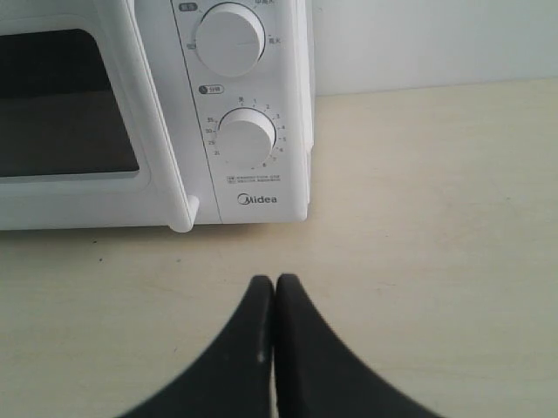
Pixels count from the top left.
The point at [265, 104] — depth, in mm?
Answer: 315
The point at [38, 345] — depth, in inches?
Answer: 12.6
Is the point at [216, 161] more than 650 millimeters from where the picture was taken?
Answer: No.
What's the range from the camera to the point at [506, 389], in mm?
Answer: 249
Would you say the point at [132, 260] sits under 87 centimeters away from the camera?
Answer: Yes.
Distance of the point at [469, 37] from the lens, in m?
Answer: 0.566
